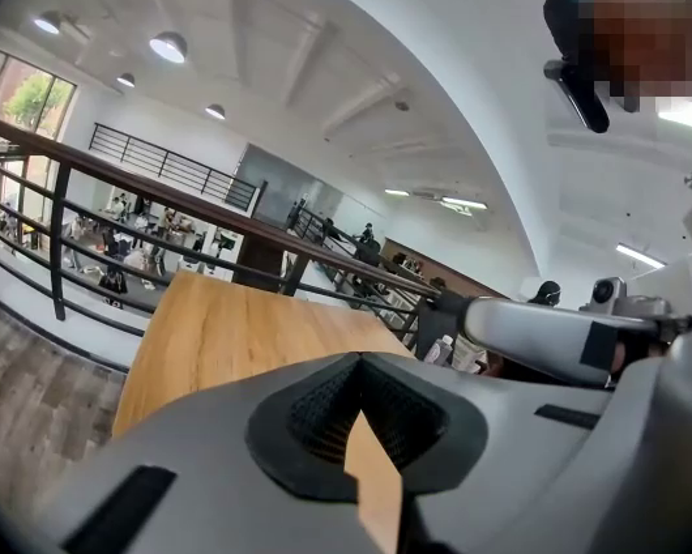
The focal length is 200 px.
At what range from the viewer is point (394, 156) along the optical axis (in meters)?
4.117

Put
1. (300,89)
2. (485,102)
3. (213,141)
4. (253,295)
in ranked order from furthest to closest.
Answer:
(213,141) > (300,89) > (485,102) > (253,295)

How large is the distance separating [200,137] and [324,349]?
5.833m

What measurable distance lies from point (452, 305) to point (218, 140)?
19.537ft

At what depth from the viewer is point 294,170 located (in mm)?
5157

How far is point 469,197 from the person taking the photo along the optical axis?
3814 mm

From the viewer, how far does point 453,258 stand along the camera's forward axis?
4.598m

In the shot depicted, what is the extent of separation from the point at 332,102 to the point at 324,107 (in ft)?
1.306

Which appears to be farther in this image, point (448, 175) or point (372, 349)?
point (448, 175)

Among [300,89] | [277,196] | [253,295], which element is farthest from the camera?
[277,196]

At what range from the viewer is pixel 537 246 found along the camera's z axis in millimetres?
2145

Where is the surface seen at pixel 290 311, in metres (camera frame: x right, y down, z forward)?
(-0.220, 0.139, 0.773)

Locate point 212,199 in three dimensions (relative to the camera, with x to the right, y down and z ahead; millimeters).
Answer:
(-3536, -1946, 4414)

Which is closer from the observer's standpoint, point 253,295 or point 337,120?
point 253,295

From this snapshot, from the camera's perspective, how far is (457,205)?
3895 millimetres

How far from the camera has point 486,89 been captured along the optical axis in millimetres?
830

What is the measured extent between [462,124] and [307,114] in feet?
15.983

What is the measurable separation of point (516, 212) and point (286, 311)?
88.97 inches

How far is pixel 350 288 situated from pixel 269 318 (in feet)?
7.784

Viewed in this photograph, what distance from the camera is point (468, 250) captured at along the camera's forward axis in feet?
14.194

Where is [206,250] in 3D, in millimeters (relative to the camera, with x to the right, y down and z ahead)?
(-3928, -679, 4953)

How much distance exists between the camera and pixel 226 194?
453.3 cm

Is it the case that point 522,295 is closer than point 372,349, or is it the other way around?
point 372,349
